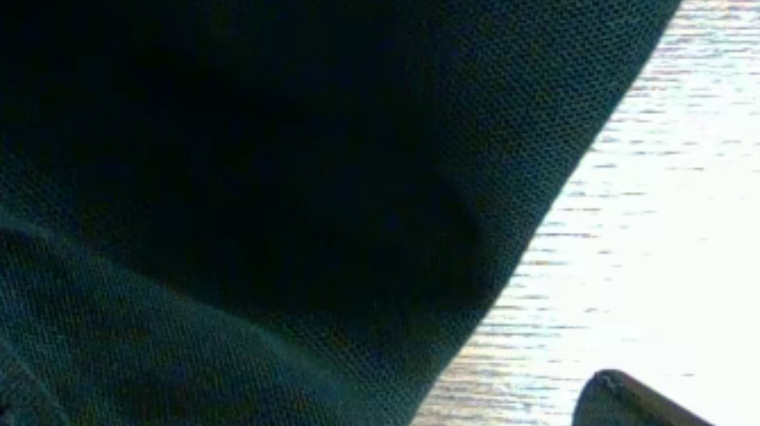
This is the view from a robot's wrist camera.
<question>From the wrist camera's point of view, how high or low is the black fabric at (130, 28) relative to the gripper's aim?</question>
<answer>up by 0.040 m</answer>
<question>Am I to the right of the black fabric at (130, 28), meaning I should slide left? (yes/no)</question>
<answer>yes</answer>
<question>Forward distance along the tool axis, fingertips to the black fabric at (130, 28)?</question>
<answer>0.033 m</answer>
